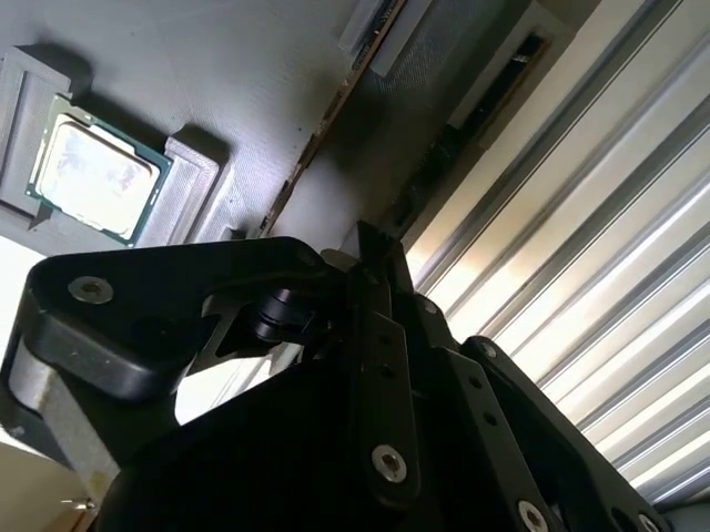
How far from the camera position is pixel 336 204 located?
0.154 m

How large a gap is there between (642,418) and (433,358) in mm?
186

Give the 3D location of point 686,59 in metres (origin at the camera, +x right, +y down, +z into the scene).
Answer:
(0.107, -0.067, 0.140)

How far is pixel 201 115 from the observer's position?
0.140 metres

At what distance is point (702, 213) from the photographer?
16.6 centimetres

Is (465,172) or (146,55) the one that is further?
(465,172)

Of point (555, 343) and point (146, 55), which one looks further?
point (555, 343)

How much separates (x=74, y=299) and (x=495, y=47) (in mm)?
128

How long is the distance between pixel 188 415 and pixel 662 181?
22.8 centimetres

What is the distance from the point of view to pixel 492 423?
0.081 m

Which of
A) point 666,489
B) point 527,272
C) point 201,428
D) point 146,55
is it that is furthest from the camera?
point 666,489

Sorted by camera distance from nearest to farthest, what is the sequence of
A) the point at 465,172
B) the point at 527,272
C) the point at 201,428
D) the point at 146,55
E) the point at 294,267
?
the point at 201,428
the point at 294,267
the point at 146,55
the point at 465,172
the point at 527,272

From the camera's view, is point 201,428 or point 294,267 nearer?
point 201,428

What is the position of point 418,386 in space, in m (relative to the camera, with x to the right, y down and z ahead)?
(0.014, 0.026, 0.096)

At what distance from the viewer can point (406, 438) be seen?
68 millimetres

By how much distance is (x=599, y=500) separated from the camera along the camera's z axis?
0.246ft

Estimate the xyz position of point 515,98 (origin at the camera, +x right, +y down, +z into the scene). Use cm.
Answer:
(4.5, -4.7, 12.2)

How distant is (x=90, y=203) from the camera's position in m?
0.142

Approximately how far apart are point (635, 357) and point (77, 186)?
0.775 ft

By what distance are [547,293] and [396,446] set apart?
140 mm

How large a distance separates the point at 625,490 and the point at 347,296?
0.226 feet

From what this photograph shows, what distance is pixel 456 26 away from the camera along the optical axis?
5.03 inches

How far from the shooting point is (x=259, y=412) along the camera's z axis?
72mm
